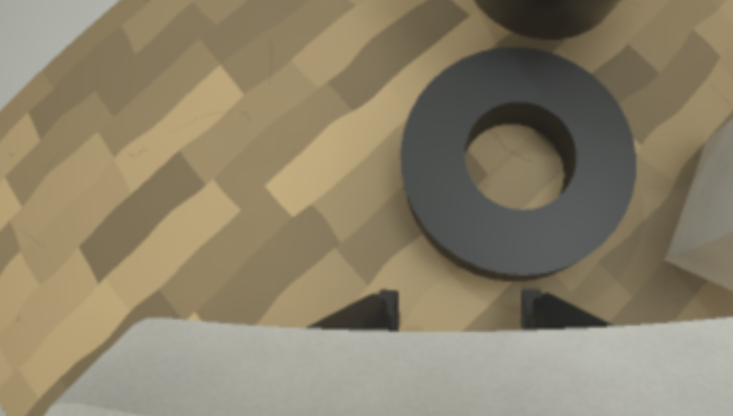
> Relative to the camera, is the point at (557,110) farther off than the point at (347,114)? Yes or no?
No
> How far is it from the point at (347,114) over to the point at (477,43)? [cm] A rough figure will do. Digits only.
5
> Quick one: depth of the point at (213,179)? [cm] A rough figure will do. Digits only.
19
> what is distance of the point at (477,43) to the camera
[cm] A rough figure will do. Digits only.
19
> i need the depth for the point at (248,36)
[cm] A rough figure will do. Digits only.
20
